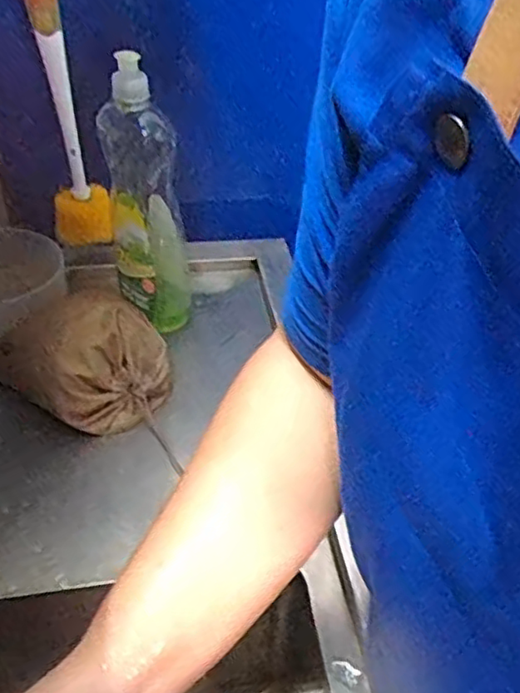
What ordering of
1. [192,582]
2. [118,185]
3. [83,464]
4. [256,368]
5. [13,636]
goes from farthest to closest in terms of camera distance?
[118,185] > [83,464] > [13,636] > [256,368] > [192,582]

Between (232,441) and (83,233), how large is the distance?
1.560 feet

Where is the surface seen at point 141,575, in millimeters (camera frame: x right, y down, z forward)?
(-60, 117, 330)

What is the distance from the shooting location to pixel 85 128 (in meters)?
0.70

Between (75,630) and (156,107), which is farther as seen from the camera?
(156,107)

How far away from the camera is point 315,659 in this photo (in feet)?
2.25

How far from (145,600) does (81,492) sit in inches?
10.82

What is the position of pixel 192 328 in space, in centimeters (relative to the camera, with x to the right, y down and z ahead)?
(-7.5, -1.9, 74.4)

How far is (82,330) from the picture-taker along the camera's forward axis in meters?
0.60

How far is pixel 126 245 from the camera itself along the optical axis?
0.69 m

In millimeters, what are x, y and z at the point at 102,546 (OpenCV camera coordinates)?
(-127, 162, 527)

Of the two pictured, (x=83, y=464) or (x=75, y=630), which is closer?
(x=75, y=630)

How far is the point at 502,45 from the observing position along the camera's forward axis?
0.18m

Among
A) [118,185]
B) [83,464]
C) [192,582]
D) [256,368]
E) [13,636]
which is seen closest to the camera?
[192,582]

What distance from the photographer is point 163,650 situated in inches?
12.24

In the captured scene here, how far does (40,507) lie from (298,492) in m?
0.31

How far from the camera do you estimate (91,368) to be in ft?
1.98

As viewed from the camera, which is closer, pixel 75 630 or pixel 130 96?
pixel 75 630

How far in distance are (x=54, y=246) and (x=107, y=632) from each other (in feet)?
1.70

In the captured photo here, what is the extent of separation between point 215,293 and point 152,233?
0.14m

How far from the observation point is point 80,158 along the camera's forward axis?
72.0 cm

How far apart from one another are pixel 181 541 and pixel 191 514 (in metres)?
0.01

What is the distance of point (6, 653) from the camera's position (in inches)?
20.46
